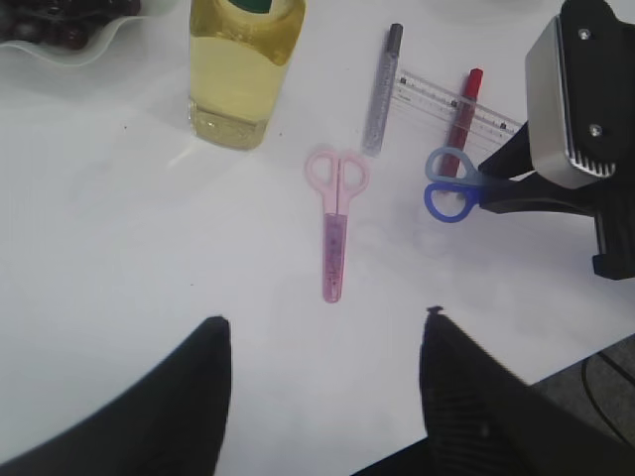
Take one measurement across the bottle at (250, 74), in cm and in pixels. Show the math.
Physical size: about 6.0 cm
Opposite edges: (190, 74), (285, 74)
Apparent size = 285 - 190 = 95 px
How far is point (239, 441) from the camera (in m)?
0.327
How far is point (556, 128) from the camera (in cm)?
21.1
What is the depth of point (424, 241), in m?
0.403
